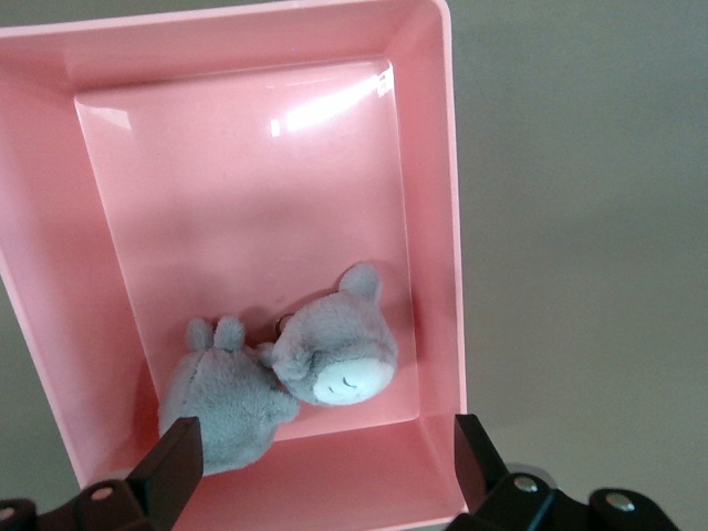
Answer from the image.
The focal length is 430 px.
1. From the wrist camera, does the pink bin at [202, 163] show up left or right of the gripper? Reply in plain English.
Relative to the end effector, the pink bin at [202, 163] falls on the left.
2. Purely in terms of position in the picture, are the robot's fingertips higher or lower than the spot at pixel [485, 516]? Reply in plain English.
The robot's fingertips are higher in the picture.
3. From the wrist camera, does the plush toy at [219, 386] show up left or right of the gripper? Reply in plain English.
Relative to the end effector, the plush toy at [219, 386] falls on the left.
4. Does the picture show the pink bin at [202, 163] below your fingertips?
No.
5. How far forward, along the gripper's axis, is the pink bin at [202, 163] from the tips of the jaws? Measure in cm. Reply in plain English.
For the fingertips to be even with the pink bin at [202, 163], the arm must advance 15 cm.
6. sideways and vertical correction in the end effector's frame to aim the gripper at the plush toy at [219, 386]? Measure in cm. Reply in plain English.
In the end effector's frame, pointing the fingers straight at the plush toy at [219, 386] calls for a shift of 8 cm left and 4 cm down.
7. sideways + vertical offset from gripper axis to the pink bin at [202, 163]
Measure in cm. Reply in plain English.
Aligning the claw with the pink bin at [202, 163] in the end effector's frame takes 10 cm left and 12 cm up.
